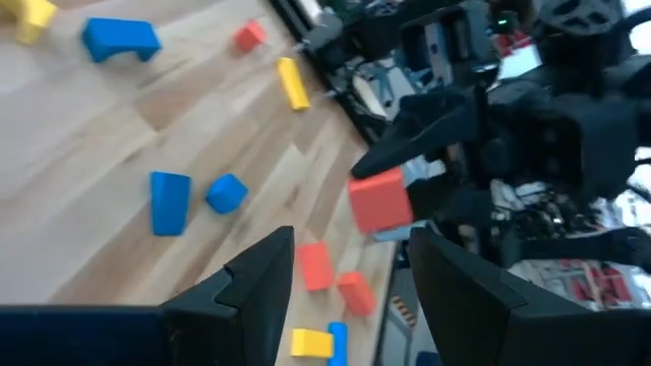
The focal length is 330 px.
Q1. Considering the blue cube at (227,193) and the blue bar-shaped block at (338,328), which is farther from the gripper's fingertip position?
A1. blue bar-shaped block

Q2. Euclidean distance to the gripper's fingertips: which is smaller, that of the red-orange cube at (380,204) or that of the yellow cube at (312,342)? Name the object.
A2. red-orange cube

